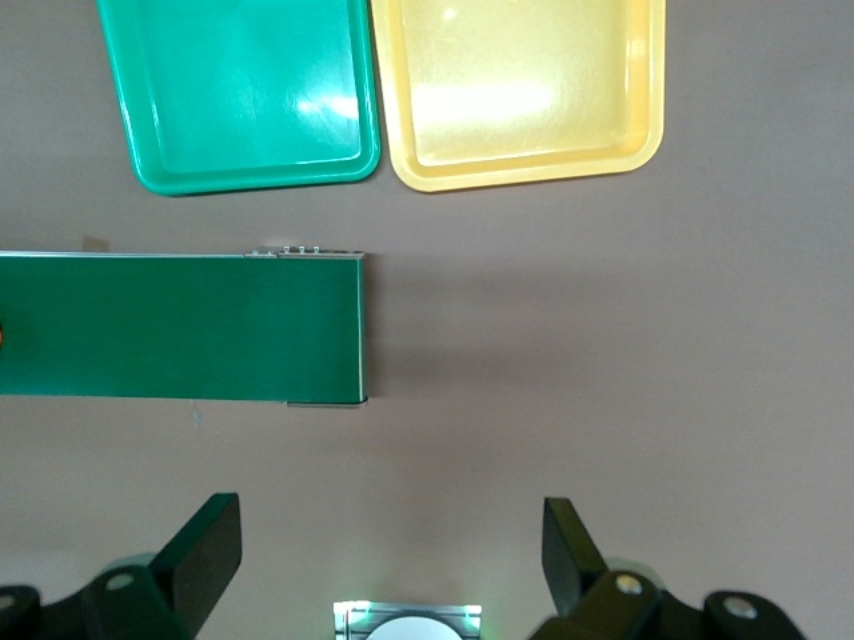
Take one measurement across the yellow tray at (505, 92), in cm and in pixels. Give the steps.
Physical size ≈ 26.7 cm
Edge pixels: (383, 95), (662, 95)
Size in the image = 662 − 383 = 279 px
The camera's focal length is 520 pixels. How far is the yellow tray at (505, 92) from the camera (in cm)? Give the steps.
Depth = focal length × physical size ÷ size in the image = 520 × 26.7 ÷ 279 = 49.8 cm
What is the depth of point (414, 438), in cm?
61.7
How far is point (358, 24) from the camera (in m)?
0.486
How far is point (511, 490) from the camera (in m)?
0.633
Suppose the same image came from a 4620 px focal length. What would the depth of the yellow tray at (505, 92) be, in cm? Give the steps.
Depth = focal length × physical size ÷ size in the image = 4620 × 26.7 ÷ 279 = 442.1 cm
